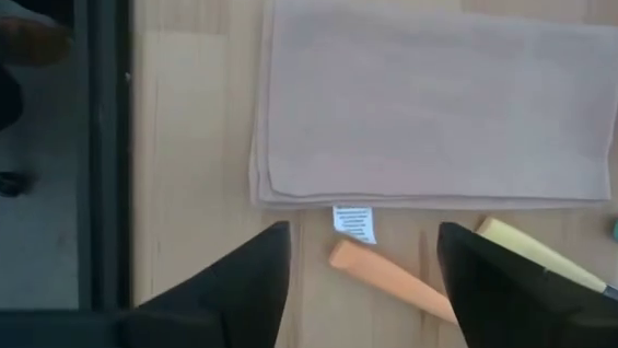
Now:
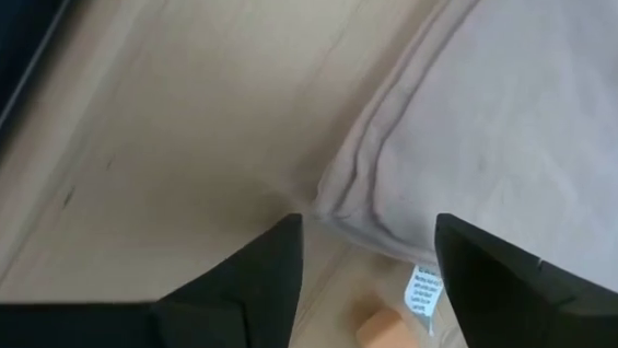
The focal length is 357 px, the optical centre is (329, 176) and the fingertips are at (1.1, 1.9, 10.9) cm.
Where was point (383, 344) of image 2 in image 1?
[340, 258]
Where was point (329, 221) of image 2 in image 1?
[256, 203]
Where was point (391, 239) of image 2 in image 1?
[299, 198]
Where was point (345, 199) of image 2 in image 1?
[262, 192]
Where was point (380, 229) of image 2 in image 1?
[286, 196]
